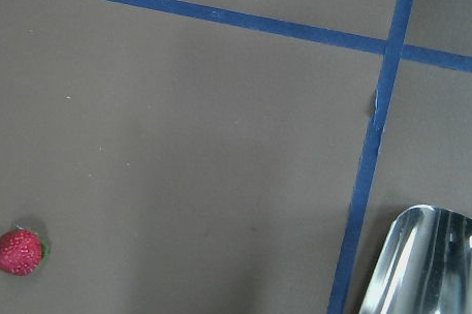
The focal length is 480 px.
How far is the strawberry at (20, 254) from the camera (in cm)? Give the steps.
Actual size: about 3.1 cm
Edge pixels: (2, 236), (34, 268)
Size in pixels = sqrt((34 - 2)^2 + (268 - 236)^2) = 45 px
Depth = focal length * actual size / size in pixels = 480 * 3.1 / 45 = 33.1 cm
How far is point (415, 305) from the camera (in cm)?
28.8
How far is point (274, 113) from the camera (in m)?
0.325
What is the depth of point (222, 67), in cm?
33.3
